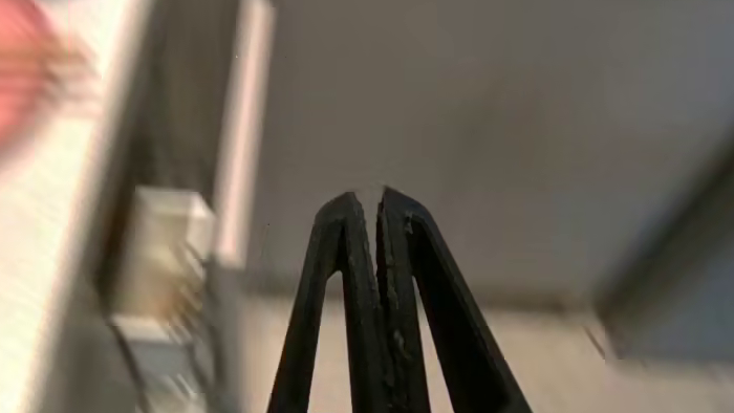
- Which of these is closer to the viewer: the point at (466, 210) or the point at (102, 43)?
- The point at (102, 43)
- how far behind the point at (598, 213), depth-wise, is the point at (642, 370) (cm)?
- About 17.1 centimeters
- Along the viewing direction, how far away is the point at (719, 168) (cm)?
- About 98.0 centimeters
- what is distance of the point at (640, 205) to the camera
Report lengths in cm.
- About 110.4 centimeters
- Depth reading at the point at (603, 340) (cm)?
- About 130.4 centimeters
- Taking depth into account, what's the distance between the point at (598, 213) and the point at (642, 370) (cm)?
- About 36.6 centimeters
